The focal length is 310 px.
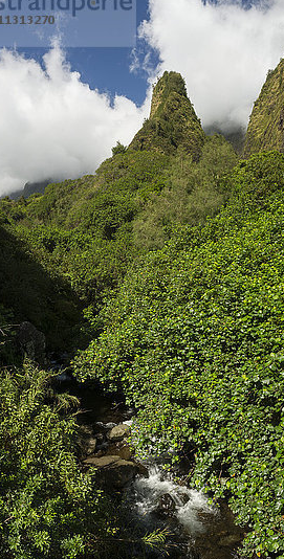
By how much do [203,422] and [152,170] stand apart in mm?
60229

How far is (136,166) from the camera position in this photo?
66.1 m

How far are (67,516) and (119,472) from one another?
7299 mm

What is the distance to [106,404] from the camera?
17640mm

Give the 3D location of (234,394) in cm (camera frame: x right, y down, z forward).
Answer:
(246, 307, 820)

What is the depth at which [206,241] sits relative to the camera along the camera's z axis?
818 inches

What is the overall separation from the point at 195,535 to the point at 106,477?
351 cm

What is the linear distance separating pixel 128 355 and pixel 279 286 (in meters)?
6.79

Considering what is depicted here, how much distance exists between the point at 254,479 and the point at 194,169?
3611cm

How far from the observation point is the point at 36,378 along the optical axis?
10.1 metres

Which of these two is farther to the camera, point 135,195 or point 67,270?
point 135,195

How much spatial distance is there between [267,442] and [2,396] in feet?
21.9

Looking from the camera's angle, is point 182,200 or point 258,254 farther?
point 182,200

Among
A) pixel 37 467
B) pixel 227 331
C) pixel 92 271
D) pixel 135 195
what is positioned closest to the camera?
pixel 37 467

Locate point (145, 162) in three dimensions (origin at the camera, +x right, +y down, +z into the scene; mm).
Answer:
(686, -26193, 69126)

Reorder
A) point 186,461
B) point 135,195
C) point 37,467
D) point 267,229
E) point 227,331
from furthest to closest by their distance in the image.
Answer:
point 135,195, point 267,229, point 186,461, point 227,331, point 37,467

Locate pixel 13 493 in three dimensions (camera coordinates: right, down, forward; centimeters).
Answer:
(-238, 395, 557)

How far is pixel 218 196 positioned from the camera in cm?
2971

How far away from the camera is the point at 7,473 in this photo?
6144 millimetres

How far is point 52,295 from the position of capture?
27346 millimetres

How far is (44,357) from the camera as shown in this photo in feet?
58.3

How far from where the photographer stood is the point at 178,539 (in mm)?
9744

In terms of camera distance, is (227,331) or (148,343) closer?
(227,331)
